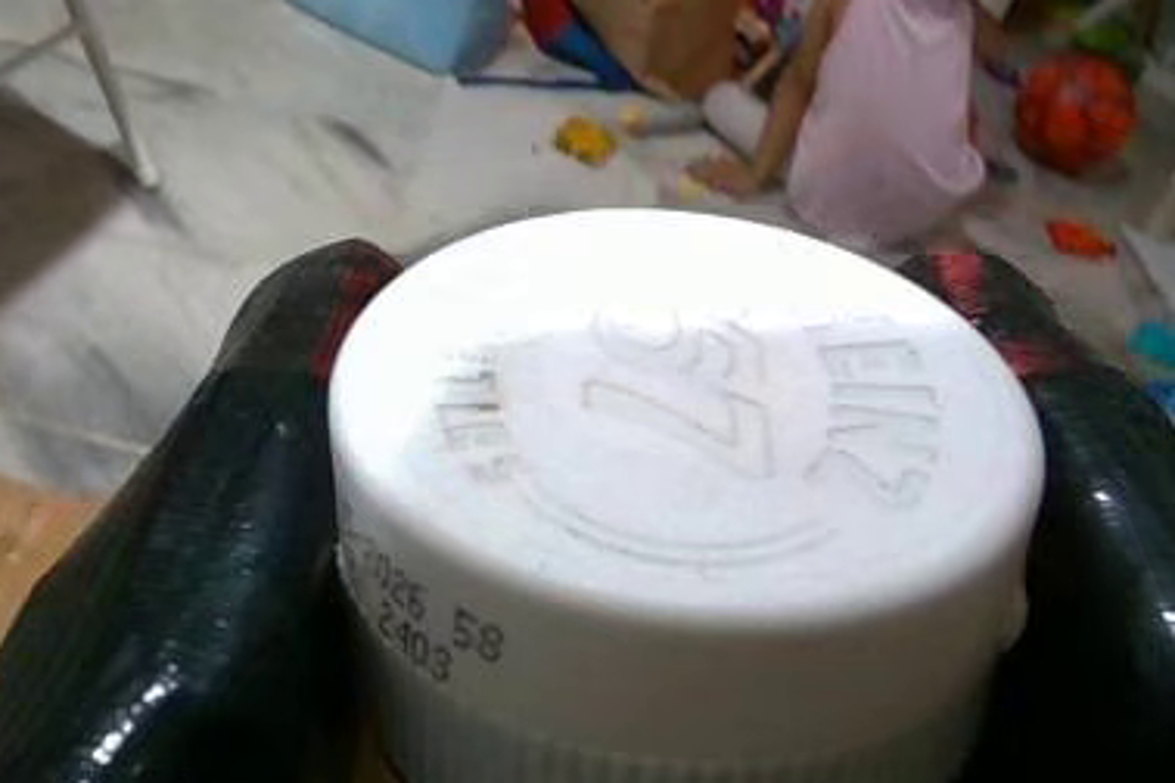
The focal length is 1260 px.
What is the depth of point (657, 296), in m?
0.072
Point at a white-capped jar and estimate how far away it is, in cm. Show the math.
Position in the image: (691, 486)
Endpoints: (343, 554), (1024, 554)
Apparent size = 1024 - 343 = 681 px
Real size: about 3.3 cm
Distance = focal length * real size / apparent size = 1260 * 3.3 / 681 = 6.1 cm
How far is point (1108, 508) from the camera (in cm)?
6.3
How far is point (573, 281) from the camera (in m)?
0.075
